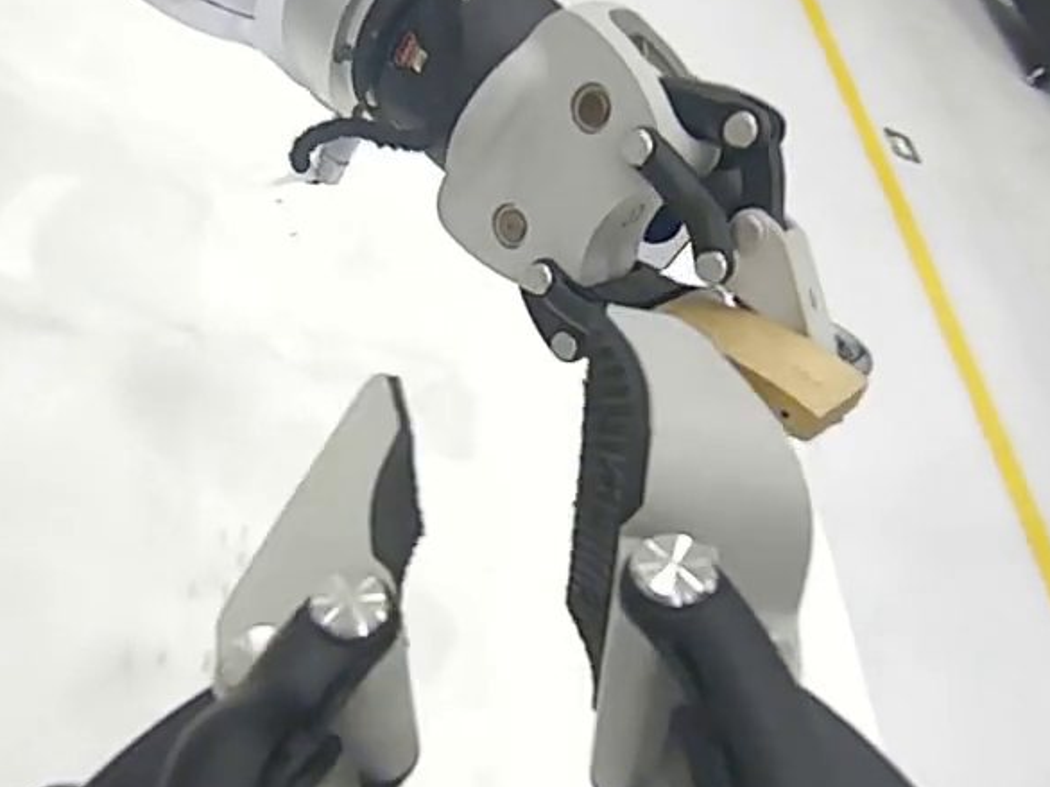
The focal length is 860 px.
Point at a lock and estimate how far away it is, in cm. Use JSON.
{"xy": [794, 364], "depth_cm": 19.5}
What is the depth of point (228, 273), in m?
0.450
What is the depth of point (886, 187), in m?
2.269
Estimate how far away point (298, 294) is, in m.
0.461
